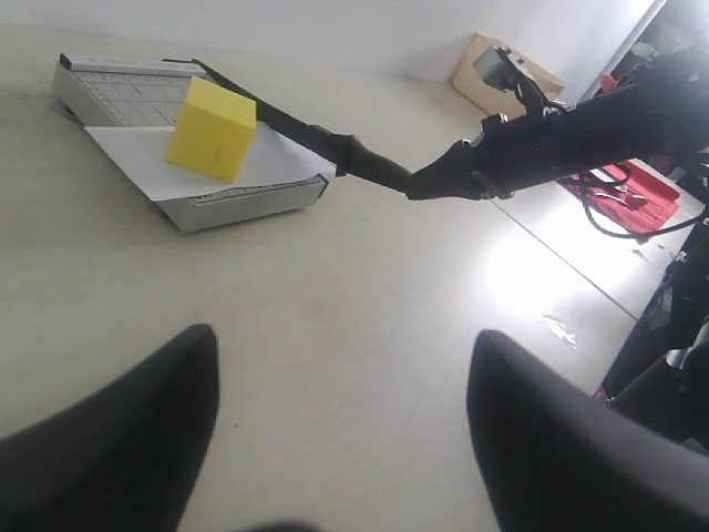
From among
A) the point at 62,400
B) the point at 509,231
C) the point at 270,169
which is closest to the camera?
the point at 62,400

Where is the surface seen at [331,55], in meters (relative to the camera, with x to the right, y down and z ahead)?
(-0.028, -0.356, 1.024)

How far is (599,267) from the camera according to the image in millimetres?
880

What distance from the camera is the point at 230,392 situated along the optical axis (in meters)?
0.364

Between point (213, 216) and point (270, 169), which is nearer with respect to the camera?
point (213, 216)

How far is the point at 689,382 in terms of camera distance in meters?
0.411

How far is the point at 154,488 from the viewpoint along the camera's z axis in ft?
0.275

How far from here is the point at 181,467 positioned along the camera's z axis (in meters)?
0.097

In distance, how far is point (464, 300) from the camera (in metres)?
0.600

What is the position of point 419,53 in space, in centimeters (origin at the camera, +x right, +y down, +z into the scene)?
(16.7, -43.1, 122.8)

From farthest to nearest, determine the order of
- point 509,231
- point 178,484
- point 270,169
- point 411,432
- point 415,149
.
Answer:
point 415,149 > point 509,231 > point 270,169 > point 411,432 > point 178,484

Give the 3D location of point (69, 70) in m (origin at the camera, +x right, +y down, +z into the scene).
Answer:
(-0.261, -0.161, 0.507)

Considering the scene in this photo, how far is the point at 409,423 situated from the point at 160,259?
0.774 ft

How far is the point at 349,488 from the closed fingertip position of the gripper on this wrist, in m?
0.266

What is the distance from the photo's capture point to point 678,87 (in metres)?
0.390

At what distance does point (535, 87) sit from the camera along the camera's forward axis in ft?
1.533

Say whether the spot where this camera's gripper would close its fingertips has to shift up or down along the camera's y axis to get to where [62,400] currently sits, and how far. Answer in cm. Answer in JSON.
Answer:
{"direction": "down", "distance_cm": 6.2}

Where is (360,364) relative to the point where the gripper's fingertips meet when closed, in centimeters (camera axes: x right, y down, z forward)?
(1.2, 7.3, 32.2)

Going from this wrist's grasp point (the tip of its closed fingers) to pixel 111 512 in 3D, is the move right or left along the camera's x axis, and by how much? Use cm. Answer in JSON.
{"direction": "left", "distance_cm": 2.9}

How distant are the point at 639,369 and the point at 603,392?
4.53 inches

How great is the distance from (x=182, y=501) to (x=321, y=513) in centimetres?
25.9

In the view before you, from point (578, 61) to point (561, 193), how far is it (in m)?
1.144

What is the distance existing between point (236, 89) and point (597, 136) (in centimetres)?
40.6

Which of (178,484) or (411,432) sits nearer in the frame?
(178,484)

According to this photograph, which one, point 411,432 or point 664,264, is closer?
point 411,432

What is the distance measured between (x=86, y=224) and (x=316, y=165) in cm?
24.7

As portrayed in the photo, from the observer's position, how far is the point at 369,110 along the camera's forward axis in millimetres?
946
